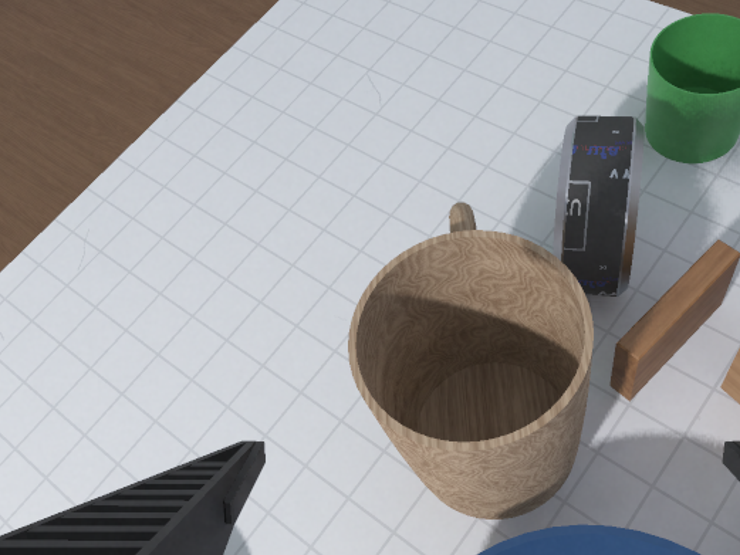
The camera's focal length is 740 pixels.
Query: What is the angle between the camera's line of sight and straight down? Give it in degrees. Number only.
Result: 34
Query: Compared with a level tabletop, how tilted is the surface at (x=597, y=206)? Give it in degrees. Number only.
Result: 35
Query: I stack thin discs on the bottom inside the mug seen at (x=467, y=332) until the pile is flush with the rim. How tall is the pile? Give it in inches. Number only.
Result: 4
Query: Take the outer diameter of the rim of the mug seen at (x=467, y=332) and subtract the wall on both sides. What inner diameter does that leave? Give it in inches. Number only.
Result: 3
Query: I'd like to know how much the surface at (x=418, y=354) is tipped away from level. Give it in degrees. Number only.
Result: 88
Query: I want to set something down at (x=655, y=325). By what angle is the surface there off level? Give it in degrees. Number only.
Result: 1
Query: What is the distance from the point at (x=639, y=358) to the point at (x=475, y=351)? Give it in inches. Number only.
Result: 3
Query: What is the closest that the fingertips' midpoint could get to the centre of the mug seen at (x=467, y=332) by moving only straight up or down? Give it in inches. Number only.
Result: 3
